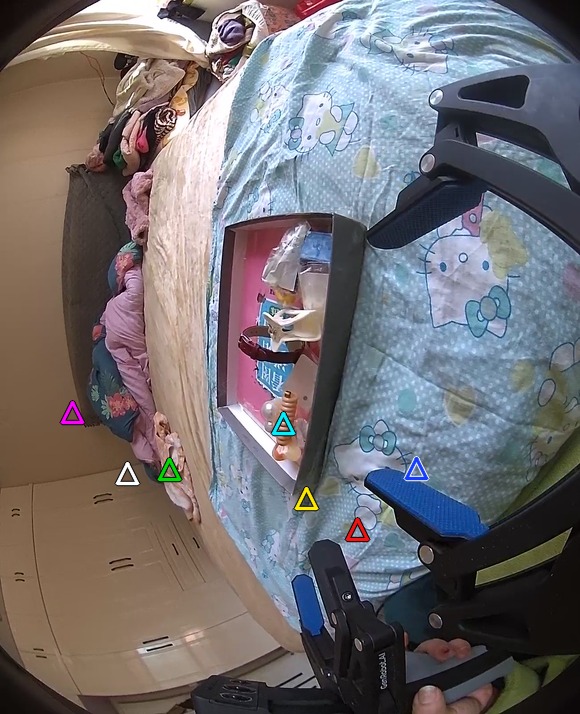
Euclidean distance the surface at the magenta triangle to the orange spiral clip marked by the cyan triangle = 268.5 centimetres.
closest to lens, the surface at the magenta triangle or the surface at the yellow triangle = The surface at the yellow triangle.
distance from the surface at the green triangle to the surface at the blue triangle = 116.5 centimetres.
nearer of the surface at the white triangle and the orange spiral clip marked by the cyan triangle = The orange spiral clip marked by the cyan triangle.
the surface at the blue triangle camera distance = 21.5 centimetres.
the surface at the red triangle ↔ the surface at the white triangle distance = 306.6 centimetres.
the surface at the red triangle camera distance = 27.6 centimetres.
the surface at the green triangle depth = 107.9 centimetres.
